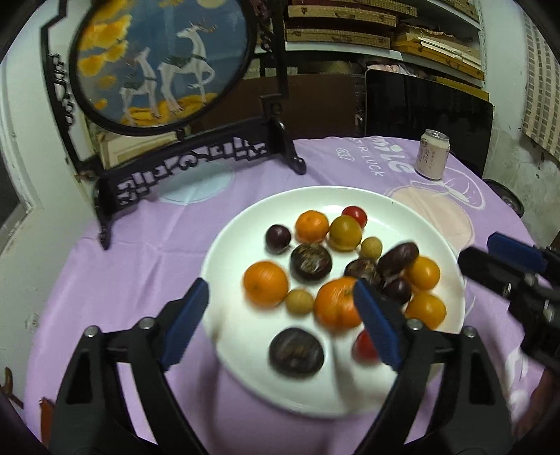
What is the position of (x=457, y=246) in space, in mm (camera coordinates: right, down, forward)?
(240, 33, 216)

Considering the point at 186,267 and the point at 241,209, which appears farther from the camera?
the point at 241,209

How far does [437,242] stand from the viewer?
19.4cm

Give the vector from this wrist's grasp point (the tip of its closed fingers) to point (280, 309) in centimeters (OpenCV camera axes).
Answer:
(0.1, 4.4, 5.2)

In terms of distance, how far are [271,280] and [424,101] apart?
1.15m

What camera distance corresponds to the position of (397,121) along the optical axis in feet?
2.84

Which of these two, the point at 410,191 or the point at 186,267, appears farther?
the point at 410,191

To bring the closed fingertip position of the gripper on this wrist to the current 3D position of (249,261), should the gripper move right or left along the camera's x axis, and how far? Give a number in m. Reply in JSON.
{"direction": "left", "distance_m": 0.033}

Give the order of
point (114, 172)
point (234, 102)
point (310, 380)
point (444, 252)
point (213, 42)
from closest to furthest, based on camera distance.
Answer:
point (310, 380) < point (444, 252) < point (213, 42) < point (114, 172) < point (234, 102)

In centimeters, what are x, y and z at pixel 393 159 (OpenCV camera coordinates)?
(24.8, -13.5, 40.9)

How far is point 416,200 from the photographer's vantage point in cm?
29.5

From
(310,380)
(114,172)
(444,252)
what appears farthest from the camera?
(114,172)

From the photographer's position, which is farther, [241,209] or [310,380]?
[241,209]

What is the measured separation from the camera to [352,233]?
0.21 m

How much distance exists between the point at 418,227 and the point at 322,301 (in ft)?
0.51

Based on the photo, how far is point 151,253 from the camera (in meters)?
0.24

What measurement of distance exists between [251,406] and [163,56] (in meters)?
0.42

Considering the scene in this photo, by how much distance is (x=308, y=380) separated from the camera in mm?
128

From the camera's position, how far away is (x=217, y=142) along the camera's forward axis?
1.137 ft

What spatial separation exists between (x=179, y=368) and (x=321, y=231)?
7.74 inches

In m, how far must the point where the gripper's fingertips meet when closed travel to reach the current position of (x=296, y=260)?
0.07

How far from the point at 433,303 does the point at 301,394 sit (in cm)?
12.3

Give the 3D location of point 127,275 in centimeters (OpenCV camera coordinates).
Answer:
(-20.2, 7.1, 22.7)

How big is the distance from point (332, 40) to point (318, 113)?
1.305 ft

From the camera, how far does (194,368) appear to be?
0.14 metres

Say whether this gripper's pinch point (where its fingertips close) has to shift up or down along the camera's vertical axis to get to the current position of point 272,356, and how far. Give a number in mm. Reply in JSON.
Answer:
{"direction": "down", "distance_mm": 60}

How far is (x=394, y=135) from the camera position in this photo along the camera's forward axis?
3.010 feet
